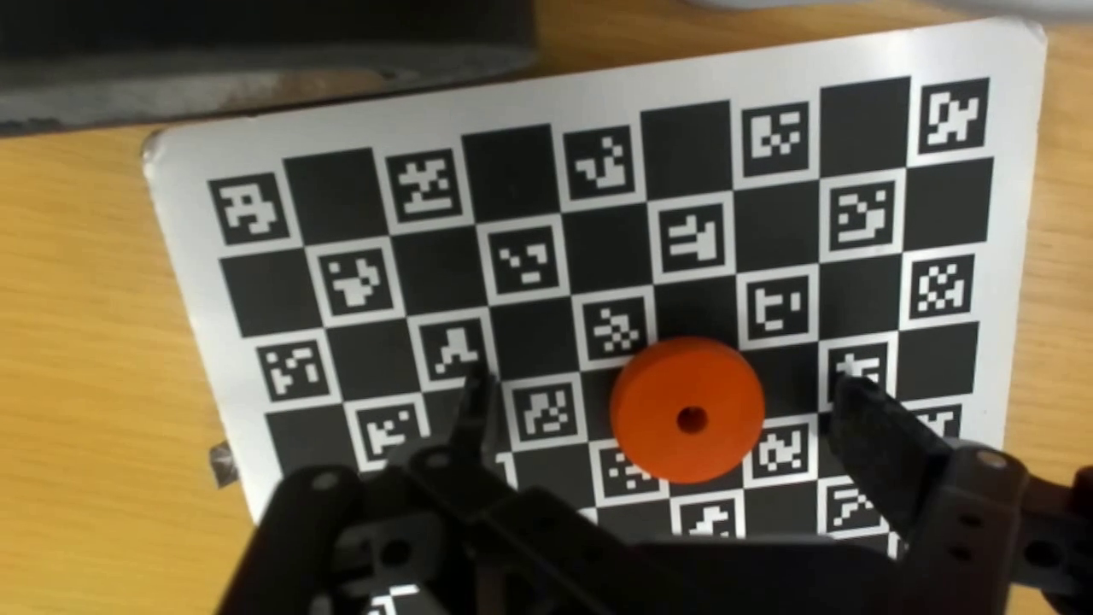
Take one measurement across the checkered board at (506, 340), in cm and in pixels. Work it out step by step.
Real span ≈ 19.9 cm
Edges: (209, 380), (1019, 273)
Apparent span = √((1019 - 209)² + (380 - 273)²) = 817 px
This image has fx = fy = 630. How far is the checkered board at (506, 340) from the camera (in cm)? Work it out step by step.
Depth = focal length × real span / apparent span = 630 × 19.9 / 817 = 15.3 cm
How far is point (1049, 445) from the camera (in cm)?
17.3
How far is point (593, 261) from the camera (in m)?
0.148
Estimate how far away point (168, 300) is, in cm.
16.9
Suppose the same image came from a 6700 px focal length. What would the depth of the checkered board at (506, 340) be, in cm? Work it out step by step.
Depth = focal length × real span / apparent span = 6700 × 19.9 / 817 = 163.2 cm
